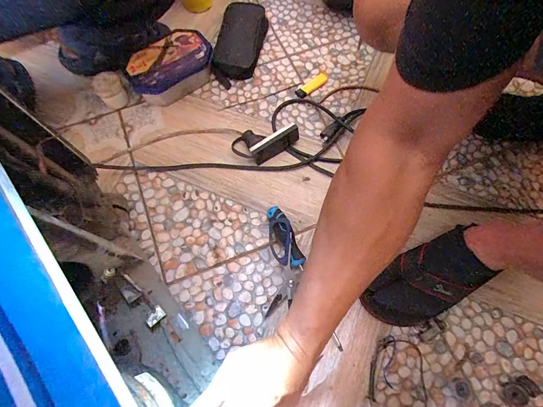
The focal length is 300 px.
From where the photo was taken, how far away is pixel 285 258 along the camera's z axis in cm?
50.3

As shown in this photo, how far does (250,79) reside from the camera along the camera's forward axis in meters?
0.68

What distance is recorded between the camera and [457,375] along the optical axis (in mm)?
460

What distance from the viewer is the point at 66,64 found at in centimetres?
69.6

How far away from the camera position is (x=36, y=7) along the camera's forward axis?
1.636ft

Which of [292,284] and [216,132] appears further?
[216,132]

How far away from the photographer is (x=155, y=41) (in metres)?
0.62

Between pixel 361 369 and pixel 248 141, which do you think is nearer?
pixel 361 369

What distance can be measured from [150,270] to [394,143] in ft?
1.17

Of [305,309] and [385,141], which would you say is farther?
[305,309]

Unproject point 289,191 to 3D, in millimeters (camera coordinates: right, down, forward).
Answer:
(35, -23, 579)

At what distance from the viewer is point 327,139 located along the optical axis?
1.969 feet

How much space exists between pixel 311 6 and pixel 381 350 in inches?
31.62

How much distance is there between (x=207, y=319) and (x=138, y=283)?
146mm

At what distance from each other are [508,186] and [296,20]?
61.5 centimetres

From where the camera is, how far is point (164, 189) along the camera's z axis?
582 millimetres

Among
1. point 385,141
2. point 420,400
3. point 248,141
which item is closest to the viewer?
point 385,141

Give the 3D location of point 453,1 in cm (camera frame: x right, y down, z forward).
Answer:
(15.8, -17.6, 25.7)

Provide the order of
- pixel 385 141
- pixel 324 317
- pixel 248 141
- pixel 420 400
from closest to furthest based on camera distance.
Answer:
pixel 385 141, pixel 324 317, pixel 420 400, pixel 248 141

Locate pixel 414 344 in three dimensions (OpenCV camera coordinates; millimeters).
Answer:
(231, 228, 478)

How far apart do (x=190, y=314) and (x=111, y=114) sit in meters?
0.46

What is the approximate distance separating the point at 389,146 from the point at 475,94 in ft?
0.24

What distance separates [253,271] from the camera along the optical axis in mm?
525
